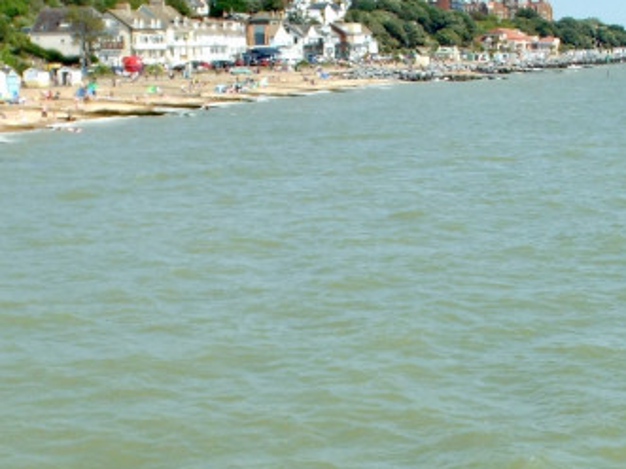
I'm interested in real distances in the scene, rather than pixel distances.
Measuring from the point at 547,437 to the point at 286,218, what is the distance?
1969cm

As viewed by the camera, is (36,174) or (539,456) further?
(36,174)

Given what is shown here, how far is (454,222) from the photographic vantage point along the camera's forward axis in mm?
31658

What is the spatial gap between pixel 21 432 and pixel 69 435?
0.65 meters

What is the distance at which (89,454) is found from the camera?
1445 centimetres

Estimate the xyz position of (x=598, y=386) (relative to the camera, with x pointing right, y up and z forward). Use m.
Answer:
(3.83, -2.04, 16.19)

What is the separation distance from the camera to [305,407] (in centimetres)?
1582

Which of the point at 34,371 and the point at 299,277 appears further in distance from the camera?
the point at 299,277

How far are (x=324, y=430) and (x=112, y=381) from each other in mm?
3785

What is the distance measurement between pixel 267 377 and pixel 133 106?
66129 millimetres

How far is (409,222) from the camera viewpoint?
32.0 meters

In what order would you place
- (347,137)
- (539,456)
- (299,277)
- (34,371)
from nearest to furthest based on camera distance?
(539,456) → (34,371) → (299,277) → (347,137)

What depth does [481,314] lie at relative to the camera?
67.9 ft

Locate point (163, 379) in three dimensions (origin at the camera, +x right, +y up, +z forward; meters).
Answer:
(-2.06, -2.02, 17.37)

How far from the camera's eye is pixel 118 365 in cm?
1812

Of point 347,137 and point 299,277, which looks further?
point 347,137

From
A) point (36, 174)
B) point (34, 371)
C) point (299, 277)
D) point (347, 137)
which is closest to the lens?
point (34, 371)

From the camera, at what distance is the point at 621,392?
1586cm

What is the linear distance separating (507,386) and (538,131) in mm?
49888

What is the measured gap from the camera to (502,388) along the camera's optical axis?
16.4 m

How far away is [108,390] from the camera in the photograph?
1691 cm

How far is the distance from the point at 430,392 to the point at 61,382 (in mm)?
5144

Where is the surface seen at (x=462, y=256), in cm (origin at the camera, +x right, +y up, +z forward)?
(325, -47, 2650)
